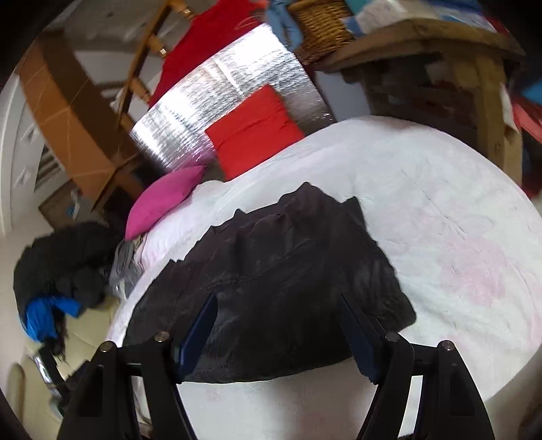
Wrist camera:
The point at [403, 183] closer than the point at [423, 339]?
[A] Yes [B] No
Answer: B
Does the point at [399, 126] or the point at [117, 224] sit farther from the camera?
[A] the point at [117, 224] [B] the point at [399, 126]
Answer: A
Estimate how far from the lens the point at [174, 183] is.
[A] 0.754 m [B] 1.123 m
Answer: A
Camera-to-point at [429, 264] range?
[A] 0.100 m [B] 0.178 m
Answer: B
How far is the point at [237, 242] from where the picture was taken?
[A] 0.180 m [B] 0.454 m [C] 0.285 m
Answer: C
